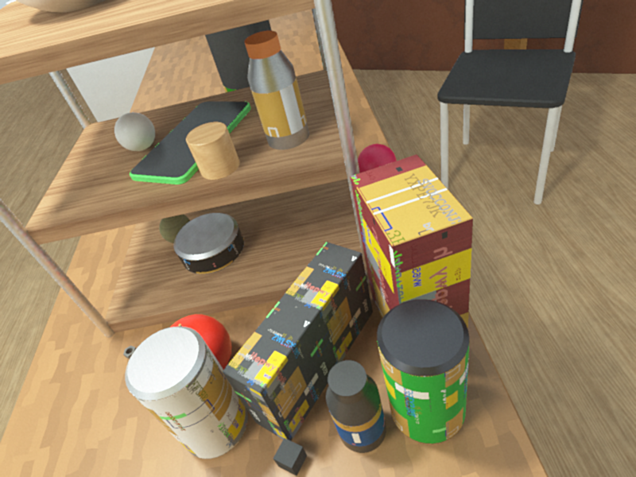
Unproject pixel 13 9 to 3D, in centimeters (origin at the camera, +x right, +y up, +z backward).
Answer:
(-31.0, 23.4, -46.0)

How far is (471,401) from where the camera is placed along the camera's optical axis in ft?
1.338

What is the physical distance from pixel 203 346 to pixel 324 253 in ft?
0.480

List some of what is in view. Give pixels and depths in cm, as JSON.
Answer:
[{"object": "ball", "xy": [172, 226], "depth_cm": 59.6}, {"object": "bottle", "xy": [276, 91], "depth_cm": 41.2}, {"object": "can", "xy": [209, 243], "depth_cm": 55.8}, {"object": "cylinder", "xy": [213, 150], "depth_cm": 41.8}]

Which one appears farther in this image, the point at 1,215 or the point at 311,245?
the point at 311,245

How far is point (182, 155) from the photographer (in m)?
0.471

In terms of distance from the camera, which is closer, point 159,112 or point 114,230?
point 159,112

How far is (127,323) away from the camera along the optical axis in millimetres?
544

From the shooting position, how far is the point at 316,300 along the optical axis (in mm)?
402

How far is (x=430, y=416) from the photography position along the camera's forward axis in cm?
35.0

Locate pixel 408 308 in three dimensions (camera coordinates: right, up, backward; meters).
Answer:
(0.069, -0.053, -0.346)

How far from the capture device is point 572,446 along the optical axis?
1186 millimetres

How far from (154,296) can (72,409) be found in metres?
0.147

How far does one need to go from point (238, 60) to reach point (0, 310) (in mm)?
2034

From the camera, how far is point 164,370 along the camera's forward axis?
349mm

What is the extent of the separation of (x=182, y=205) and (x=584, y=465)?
1.240 meters

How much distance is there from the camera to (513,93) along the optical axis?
1620mm

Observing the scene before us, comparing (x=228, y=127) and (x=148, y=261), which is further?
(x=148, y=261)
